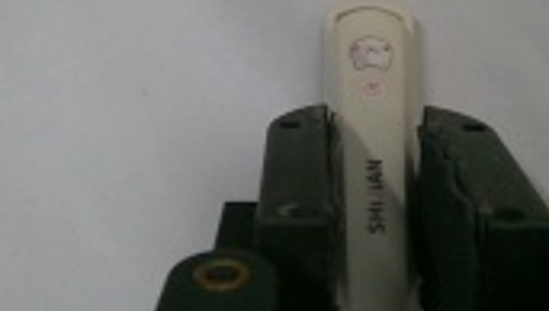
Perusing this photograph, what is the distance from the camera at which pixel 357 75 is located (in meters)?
0.094

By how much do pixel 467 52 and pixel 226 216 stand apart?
0.062 metres

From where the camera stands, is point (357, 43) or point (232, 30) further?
point (232, 30)

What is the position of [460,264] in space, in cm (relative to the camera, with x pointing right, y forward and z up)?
(2.0, 7.5, -1.2)

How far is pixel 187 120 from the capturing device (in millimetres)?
124

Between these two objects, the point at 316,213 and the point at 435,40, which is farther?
the point at 435,40

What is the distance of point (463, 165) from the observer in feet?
0.263

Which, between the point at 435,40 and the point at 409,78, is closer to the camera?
the point at 409,78

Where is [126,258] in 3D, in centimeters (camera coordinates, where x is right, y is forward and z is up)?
(-2.4, 11.8, -1.7)

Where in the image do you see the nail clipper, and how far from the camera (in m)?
(374, 193), 0.091 m

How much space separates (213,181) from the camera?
0.395 feet

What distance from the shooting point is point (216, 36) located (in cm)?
12.8

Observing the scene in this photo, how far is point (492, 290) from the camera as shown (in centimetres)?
7.1

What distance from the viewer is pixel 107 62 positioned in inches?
5.06

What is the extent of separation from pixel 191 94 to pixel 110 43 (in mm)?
19

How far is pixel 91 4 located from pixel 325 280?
8.3cm

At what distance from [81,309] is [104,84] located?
3.9 centimetres

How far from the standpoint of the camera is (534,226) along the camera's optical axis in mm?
69
